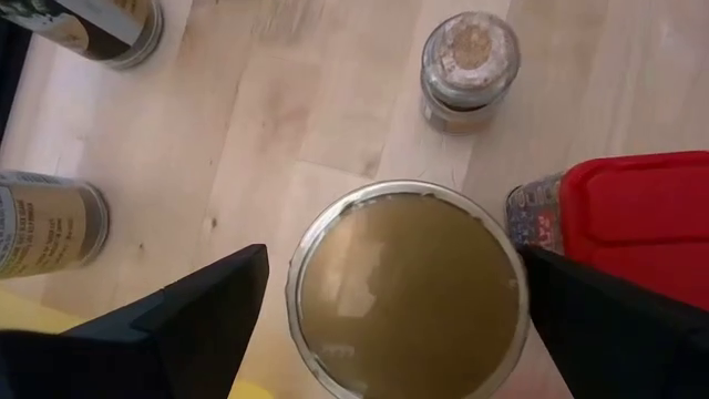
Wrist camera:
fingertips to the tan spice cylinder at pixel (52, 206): 7.6 inches.
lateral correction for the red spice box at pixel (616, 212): Right.
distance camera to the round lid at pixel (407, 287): 3.4 inches.
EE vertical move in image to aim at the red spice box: Up.
